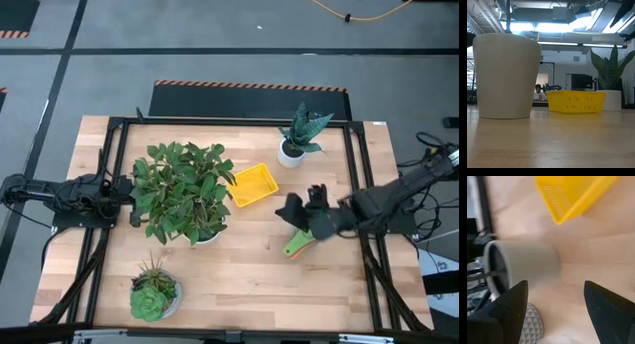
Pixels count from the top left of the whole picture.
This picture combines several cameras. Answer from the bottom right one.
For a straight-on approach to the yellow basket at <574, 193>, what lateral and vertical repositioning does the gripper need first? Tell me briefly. Approximately 1.9 inches right and 2.9 inches up.
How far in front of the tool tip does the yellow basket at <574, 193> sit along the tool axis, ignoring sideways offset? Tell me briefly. 9.0 inches ahead.
